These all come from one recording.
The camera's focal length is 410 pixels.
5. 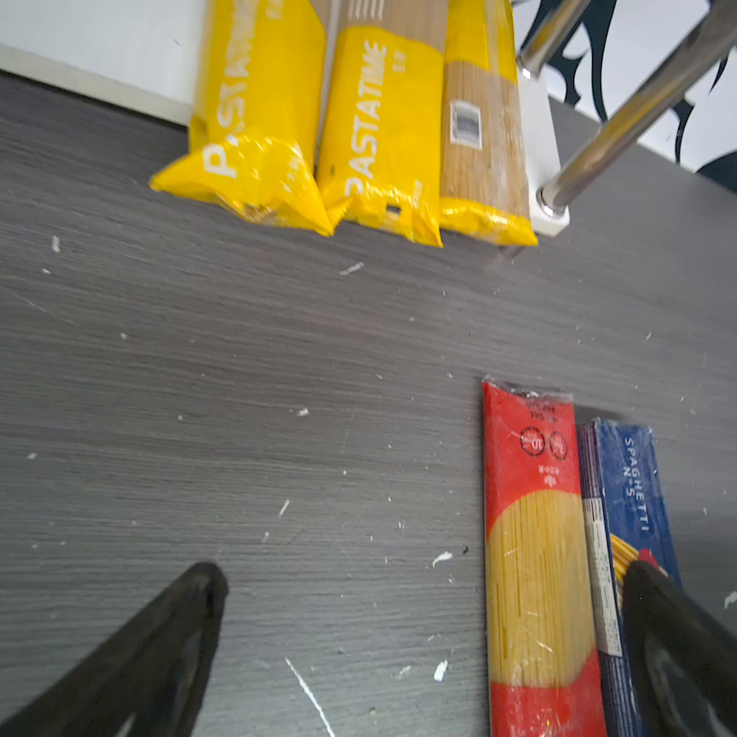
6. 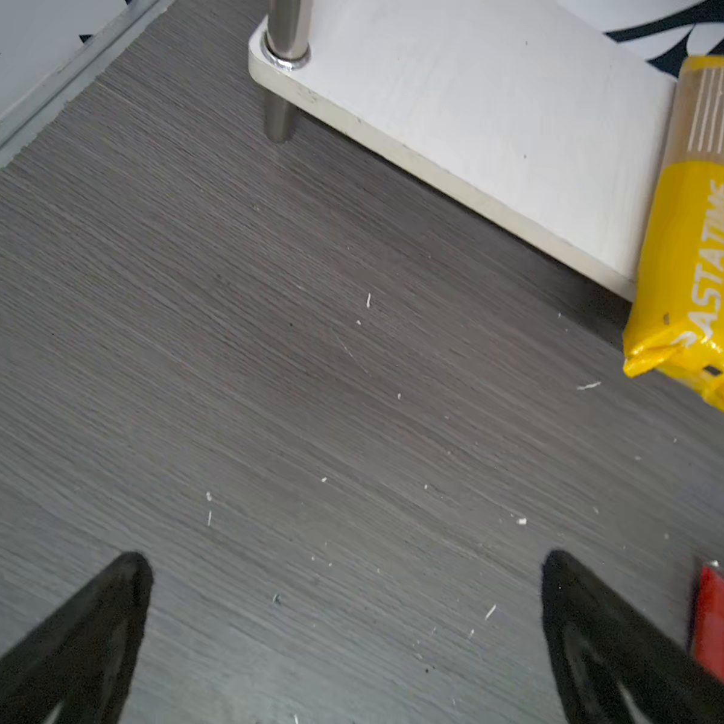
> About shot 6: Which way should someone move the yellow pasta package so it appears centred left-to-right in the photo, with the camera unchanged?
left
